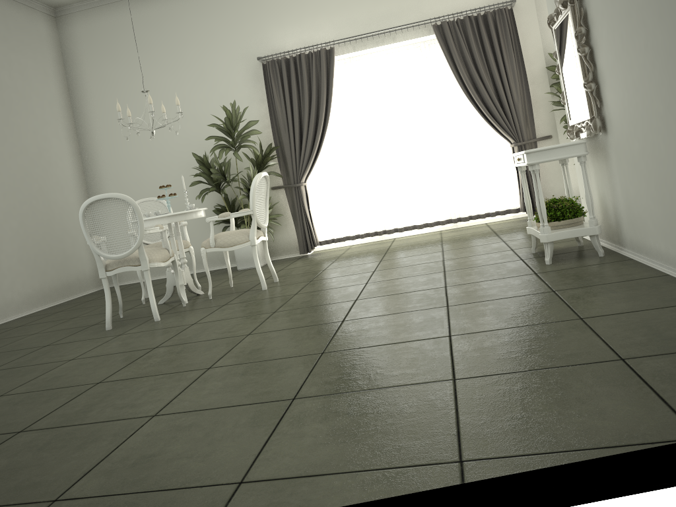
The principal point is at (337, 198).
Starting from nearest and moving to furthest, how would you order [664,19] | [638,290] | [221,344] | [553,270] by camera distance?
[664,19] → [638,290] → [221,344] → [553,270]

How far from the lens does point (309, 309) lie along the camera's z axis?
3.97m

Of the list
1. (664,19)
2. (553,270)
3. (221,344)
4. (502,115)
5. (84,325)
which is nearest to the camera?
(664,19)

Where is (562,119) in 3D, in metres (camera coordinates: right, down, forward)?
(2.59, -0.91, 6.71)

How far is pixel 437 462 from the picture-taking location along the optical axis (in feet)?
5.08

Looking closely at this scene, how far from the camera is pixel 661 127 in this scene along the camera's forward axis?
2.95m

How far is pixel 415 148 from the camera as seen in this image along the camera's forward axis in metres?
7.47

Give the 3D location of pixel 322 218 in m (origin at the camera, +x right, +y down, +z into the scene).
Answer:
(-0.20, 0.27, 7.68)

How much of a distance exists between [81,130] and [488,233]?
5765 mm

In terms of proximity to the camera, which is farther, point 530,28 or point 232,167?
point 232,167

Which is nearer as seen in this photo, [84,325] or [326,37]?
[84,325]

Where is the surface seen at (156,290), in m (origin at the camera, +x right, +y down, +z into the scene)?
(-2.10, 1.07, 6.75)

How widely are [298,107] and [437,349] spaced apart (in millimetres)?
5371

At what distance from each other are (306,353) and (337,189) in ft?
15.9

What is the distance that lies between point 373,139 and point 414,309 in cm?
433

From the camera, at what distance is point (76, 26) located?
8.21 metres

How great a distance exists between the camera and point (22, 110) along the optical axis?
7.24 m

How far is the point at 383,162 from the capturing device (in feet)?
24.8

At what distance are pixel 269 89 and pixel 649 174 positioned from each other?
17.4 ft

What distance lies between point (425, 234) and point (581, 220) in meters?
3.49

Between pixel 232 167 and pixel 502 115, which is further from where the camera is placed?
pixel 232 167

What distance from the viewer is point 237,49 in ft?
25.7

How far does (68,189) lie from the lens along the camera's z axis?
7.87 meters
